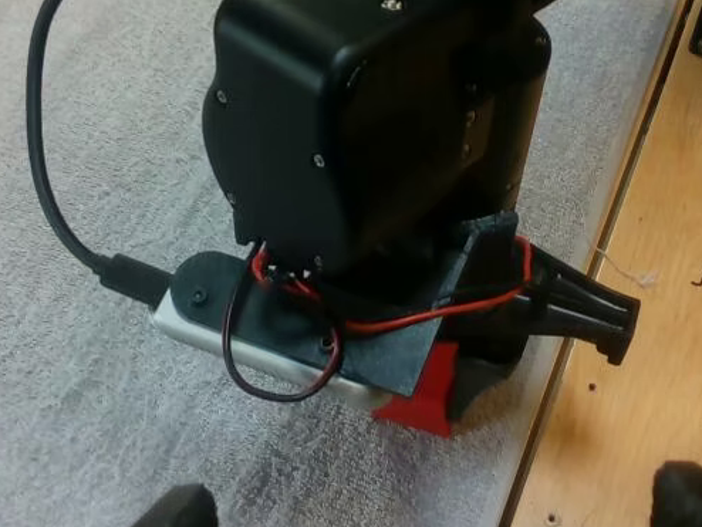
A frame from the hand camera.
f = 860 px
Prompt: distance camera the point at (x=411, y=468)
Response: Around 0.390 m.

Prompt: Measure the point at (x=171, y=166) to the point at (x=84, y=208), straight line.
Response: Around 0.053 m.

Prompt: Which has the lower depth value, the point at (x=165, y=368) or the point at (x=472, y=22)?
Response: The point at (x=472, y=22).

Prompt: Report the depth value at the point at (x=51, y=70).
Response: Around 0.564 m.

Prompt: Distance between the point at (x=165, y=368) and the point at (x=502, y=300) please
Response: Around 0.216 m.

